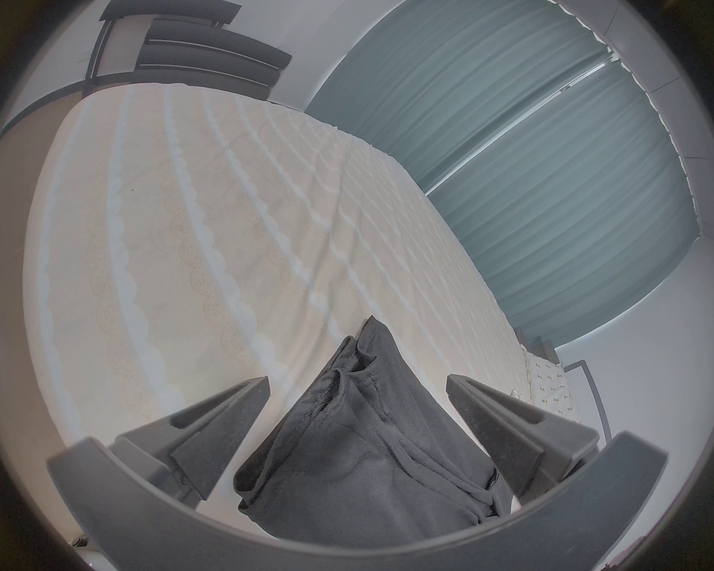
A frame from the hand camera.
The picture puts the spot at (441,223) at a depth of 97.2 cm.
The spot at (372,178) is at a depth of 54.2 cm.
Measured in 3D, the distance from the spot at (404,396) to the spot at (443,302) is 28.4 cm.
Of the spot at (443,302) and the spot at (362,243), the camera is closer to the spot at (362,243).
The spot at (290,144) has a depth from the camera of 33.8 cm.
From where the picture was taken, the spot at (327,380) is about 15.8 cm away.
